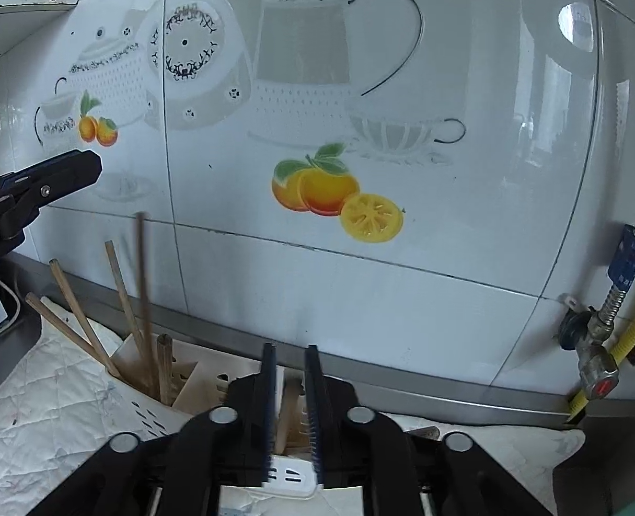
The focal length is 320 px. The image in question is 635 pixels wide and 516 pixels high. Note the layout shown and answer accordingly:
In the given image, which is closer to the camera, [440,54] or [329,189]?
[440,54]

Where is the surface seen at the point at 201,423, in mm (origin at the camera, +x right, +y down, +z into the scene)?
(-27, 39, 65)

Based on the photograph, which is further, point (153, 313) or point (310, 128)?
point (153, 313)

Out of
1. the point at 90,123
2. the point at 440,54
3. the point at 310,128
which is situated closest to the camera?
the point at 440,54

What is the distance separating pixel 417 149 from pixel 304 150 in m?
0.079

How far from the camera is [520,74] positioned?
0.508 feet

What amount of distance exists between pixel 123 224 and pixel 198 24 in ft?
0.712

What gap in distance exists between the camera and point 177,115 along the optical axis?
0.227 m

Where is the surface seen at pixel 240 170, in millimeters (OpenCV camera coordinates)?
(-59, -69, 239)

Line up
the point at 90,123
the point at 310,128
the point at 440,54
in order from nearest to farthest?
the point at 440,54, the point at 310,128, the point at 90,123

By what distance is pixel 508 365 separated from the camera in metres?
0.259

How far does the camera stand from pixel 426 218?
221mm

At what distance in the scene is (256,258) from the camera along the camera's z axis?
27.4 cm

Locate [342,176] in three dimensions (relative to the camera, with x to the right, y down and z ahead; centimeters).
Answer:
(1.8, -5.7, 22.2)

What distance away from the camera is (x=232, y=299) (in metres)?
0.305

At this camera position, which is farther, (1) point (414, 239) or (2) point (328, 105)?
(1) point (414, 239)

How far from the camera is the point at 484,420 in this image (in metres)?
0.266

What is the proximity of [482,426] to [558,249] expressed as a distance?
7.20 inches

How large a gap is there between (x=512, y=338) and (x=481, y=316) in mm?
44

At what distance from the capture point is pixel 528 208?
195 mm

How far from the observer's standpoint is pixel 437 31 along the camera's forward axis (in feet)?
0.519

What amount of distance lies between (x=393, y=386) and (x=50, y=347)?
0.502m

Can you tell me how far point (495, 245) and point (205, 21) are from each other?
10.78 inches
